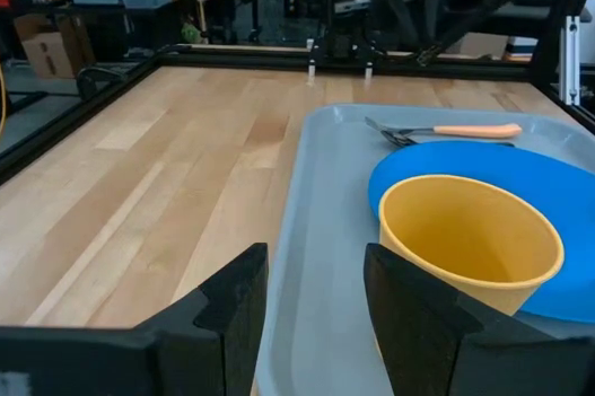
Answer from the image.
1. How far should the end effector advance along its axis to be level with the cup?
approx. 94 millimeters
2. Is the cup leftward or rightward of the gripper?
right
